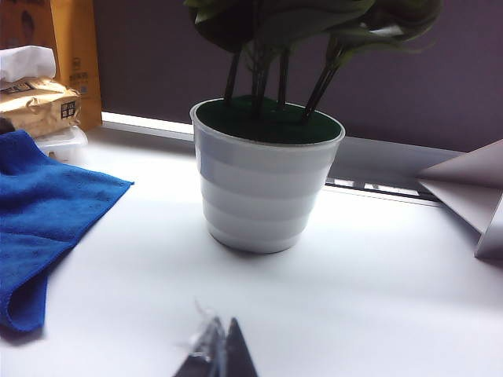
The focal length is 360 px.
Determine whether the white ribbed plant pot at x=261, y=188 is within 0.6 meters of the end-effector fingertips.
yes
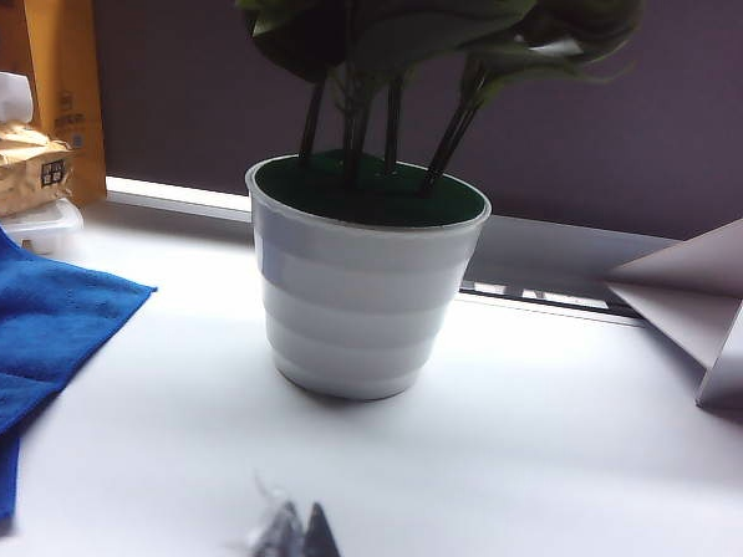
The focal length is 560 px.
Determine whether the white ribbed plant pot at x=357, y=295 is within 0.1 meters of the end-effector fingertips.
no
